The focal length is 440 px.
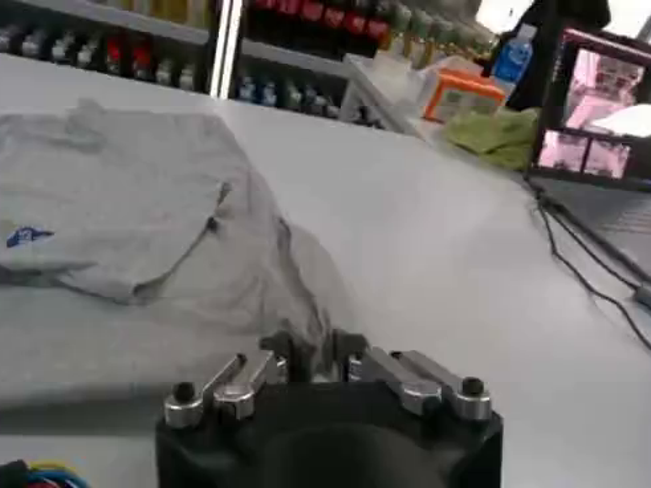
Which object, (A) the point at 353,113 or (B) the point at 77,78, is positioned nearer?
(B) the point at 77,78

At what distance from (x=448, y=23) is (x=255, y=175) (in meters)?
1.23

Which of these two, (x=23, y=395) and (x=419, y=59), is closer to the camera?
(x=23, y=395)

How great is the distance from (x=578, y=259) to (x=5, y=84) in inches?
28.43

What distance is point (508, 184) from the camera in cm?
71.9

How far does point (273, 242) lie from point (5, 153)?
258 millimetres

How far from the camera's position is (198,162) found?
464mm

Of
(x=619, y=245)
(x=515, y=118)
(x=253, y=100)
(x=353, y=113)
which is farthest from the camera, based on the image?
(x=253, y=100)

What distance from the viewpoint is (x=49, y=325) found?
9.98 inches

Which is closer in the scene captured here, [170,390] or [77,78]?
[170,390]

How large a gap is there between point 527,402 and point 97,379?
0.29 meters

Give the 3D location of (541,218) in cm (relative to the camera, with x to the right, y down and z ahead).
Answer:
(30.8, -3.7, 64.0)

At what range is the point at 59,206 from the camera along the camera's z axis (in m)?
0.34

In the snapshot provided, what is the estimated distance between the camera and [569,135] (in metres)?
0.75

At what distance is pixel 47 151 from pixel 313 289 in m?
0.29

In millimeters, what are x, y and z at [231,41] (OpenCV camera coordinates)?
(-258, -551, 1191)

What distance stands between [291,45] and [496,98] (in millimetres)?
701

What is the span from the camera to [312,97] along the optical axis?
1459mm

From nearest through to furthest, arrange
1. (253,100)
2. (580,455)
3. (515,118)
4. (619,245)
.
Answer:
(580,455), (619,245), (515,118), (253,100)

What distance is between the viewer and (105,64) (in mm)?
1280

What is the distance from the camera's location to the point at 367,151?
2.138 ft

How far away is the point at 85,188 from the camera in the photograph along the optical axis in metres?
0.37

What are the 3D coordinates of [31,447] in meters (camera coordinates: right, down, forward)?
(-0.141, 0.097, 0.200)
